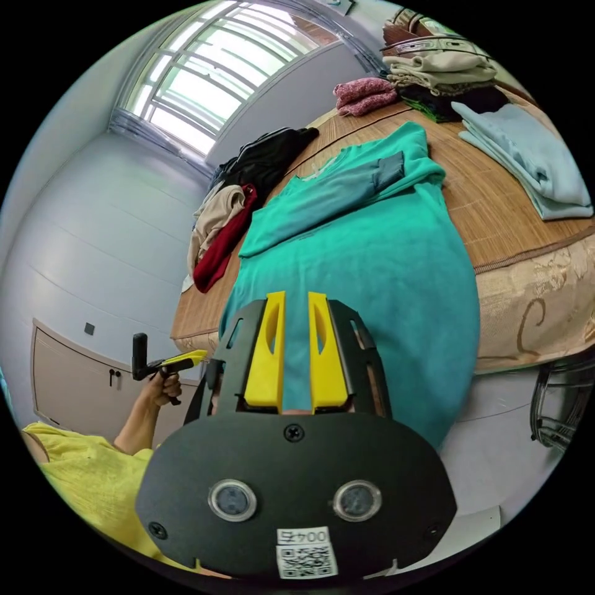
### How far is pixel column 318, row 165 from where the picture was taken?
680 millimetres

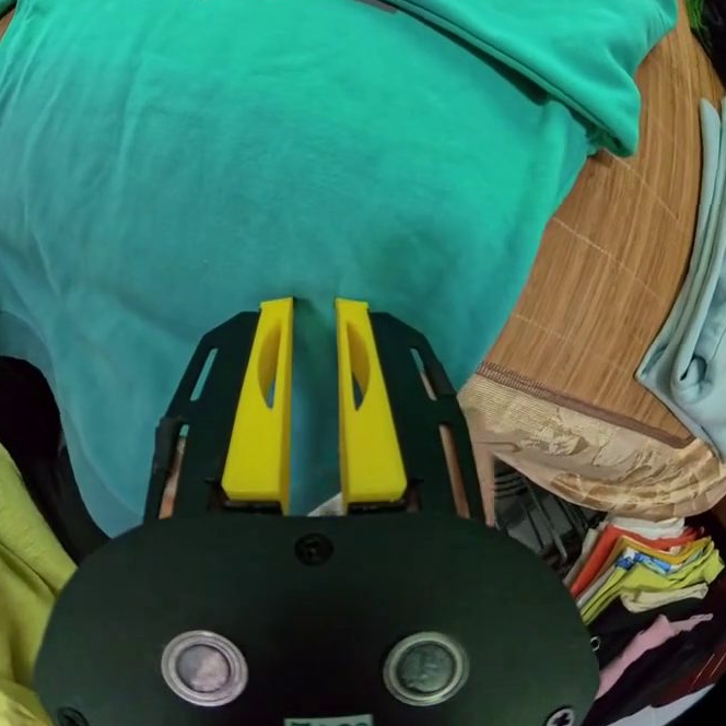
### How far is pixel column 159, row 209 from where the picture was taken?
187 millimetres

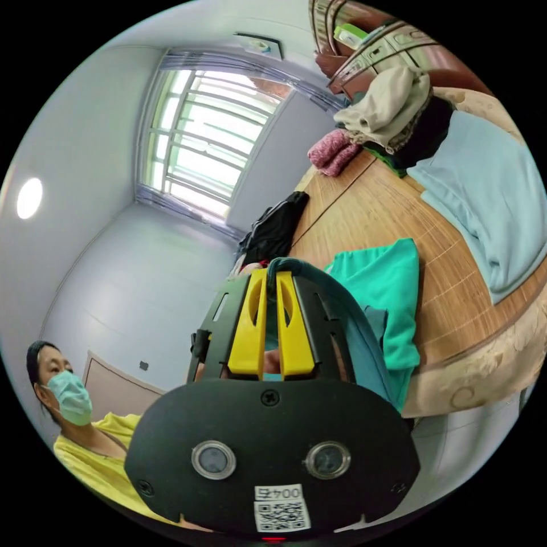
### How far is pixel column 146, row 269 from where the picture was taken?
2602 millimetres

